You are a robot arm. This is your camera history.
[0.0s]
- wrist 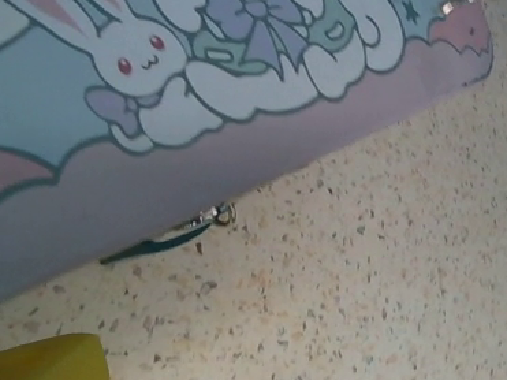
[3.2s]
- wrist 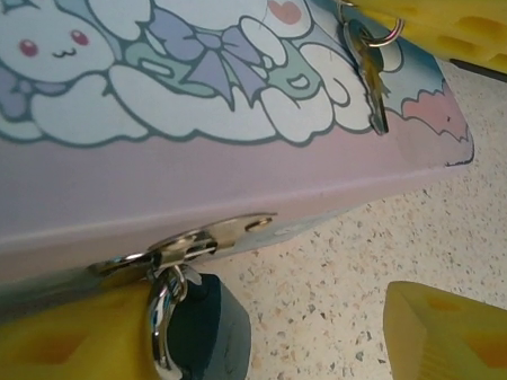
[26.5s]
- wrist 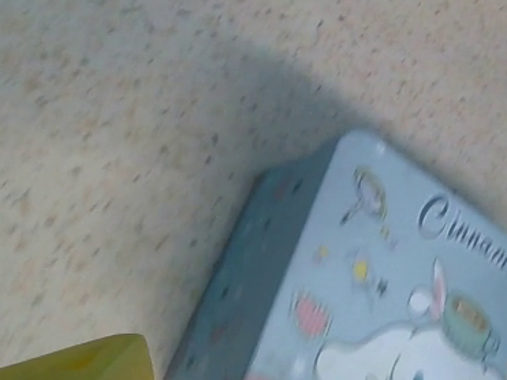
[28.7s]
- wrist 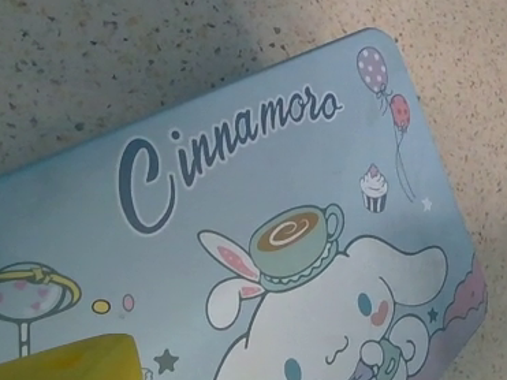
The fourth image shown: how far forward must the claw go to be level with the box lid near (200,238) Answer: 1.9 in.
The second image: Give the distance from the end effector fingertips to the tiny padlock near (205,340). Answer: 0.7 in.
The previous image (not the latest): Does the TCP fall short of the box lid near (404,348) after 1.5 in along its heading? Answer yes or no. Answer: Yes.
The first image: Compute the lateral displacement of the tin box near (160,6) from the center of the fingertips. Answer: 1.0 in to the left.
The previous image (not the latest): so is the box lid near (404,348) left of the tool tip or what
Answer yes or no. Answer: No.
